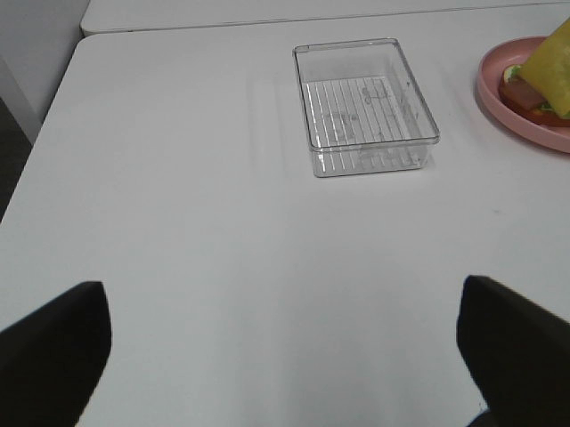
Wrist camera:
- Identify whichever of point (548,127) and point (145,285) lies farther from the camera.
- Point (548,127)
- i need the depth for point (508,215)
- Roughly 44.1 cm
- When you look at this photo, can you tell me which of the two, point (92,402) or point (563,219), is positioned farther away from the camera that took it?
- Point (563,219)
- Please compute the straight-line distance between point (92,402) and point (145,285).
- Roughly 10.1 cm
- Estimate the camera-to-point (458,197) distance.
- Roughly 45.9 cm
